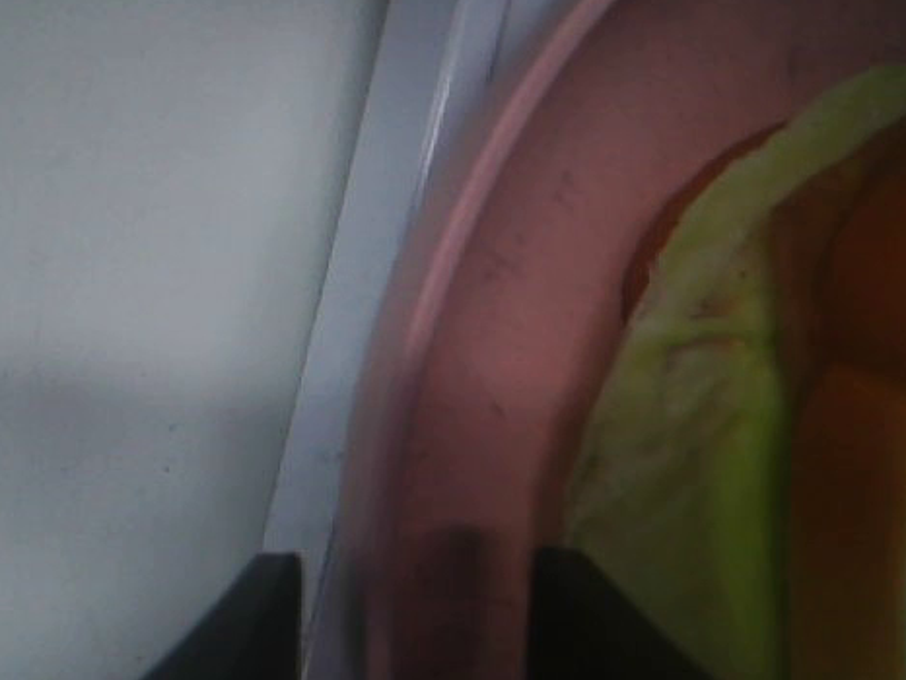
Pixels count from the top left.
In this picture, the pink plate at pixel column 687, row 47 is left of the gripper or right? Right.
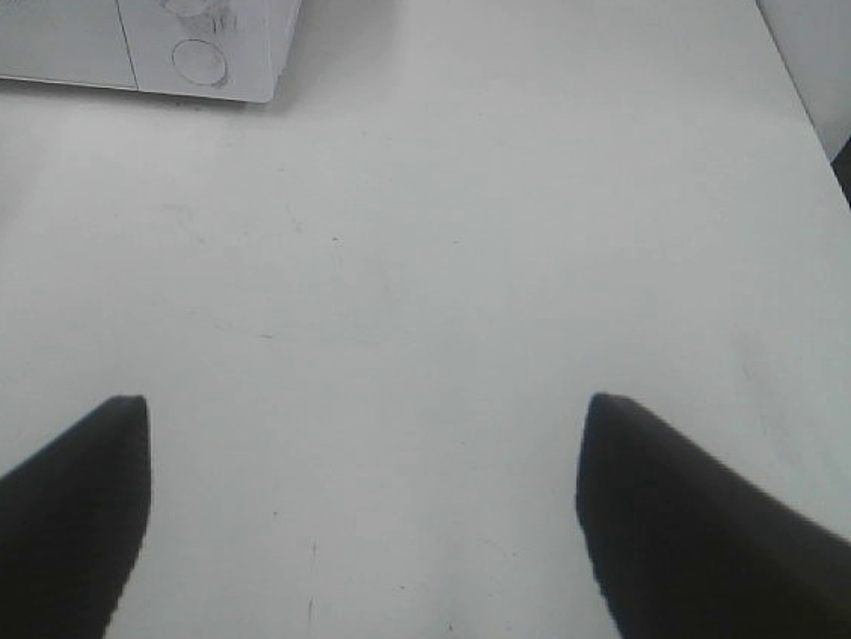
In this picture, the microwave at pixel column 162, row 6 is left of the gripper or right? Left.
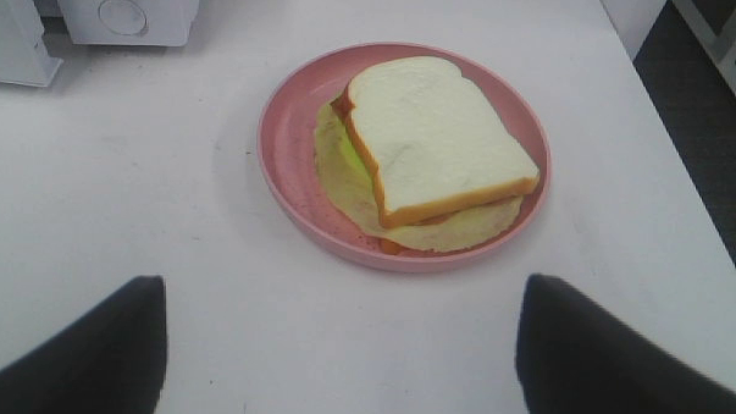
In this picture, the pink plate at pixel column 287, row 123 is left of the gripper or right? Left.
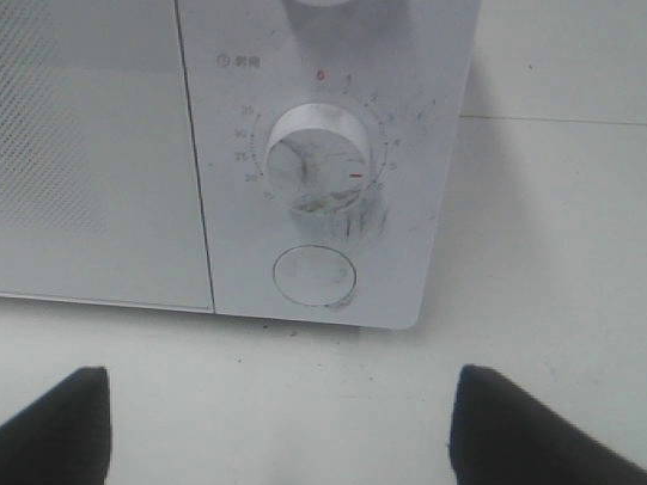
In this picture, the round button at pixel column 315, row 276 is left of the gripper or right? Right.
